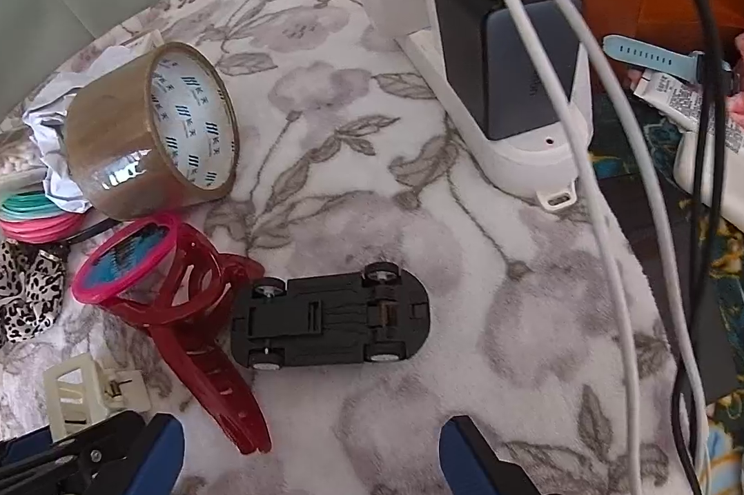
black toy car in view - yes
